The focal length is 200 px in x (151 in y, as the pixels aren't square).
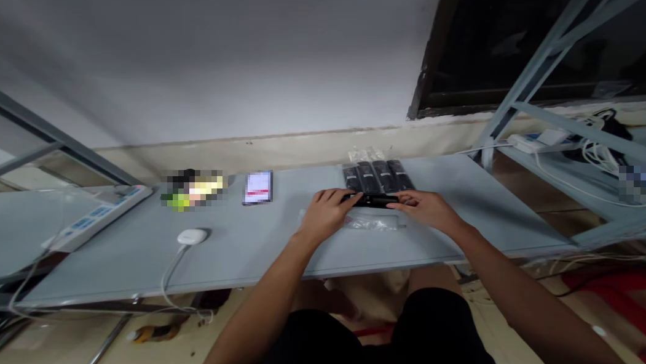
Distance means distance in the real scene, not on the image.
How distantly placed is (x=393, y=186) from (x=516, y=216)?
0.285 meters

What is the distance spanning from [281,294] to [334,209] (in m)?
0.193

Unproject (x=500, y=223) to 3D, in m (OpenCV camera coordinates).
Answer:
(0.411, 0.125, 0.439)

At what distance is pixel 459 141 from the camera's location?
62.9 cm

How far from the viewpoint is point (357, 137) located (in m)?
0.627

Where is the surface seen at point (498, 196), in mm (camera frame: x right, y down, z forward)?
(450, 49, 478)

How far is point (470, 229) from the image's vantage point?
13.74 inches

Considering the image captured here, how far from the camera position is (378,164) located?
24.38 inches

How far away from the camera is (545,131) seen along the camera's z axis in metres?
0.499

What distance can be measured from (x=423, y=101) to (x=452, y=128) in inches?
6.11

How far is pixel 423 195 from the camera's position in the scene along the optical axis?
38.5 centimetres

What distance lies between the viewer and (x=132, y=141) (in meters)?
0.657

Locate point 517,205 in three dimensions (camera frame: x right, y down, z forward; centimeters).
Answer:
(47.3, 7.5, 45.1)

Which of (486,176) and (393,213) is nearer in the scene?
(393,213)

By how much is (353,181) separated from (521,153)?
51.0 cm

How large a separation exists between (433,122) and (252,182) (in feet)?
2.071

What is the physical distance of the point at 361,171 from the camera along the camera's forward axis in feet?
1.967

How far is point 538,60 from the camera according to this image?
34.5 cm

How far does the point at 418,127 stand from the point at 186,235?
0.742 meters
